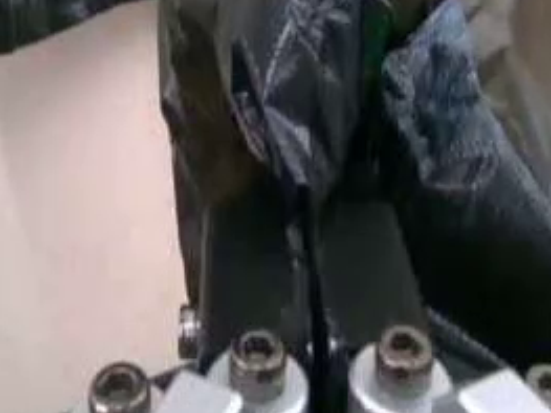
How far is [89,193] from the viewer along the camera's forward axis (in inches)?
19.74

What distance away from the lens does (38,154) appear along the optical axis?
47.3 centimetres

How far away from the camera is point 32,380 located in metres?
0.533

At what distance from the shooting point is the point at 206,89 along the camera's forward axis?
12.7cm

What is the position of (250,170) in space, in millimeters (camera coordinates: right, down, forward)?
(-5, -5, 122)

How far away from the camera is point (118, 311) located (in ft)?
1.795

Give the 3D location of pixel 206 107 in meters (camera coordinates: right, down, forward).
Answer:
(-0.013, -0.014, 0.128)

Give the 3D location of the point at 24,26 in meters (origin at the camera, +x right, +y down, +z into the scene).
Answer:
(-0.147, -0.079, 0.383)

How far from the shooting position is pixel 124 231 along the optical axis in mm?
524

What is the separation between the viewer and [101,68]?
1.549 feet

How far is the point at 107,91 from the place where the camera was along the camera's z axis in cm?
48.0

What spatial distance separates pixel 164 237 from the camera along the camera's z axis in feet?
1.772
